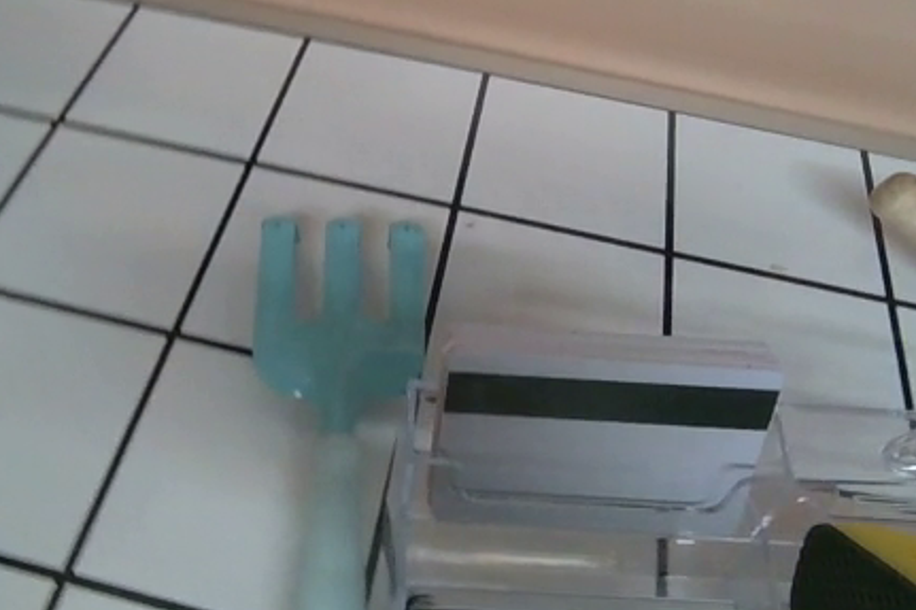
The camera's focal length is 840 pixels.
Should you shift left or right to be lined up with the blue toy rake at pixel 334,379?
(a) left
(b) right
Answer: a
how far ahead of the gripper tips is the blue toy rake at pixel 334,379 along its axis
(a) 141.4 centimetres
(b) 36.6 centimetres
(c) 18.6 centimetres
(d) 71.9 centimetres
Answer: c
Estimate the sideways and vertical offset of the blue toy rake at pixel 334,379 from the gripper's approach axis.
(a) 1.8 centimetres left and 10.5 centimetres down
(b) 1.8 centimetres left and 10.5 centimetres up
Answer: a
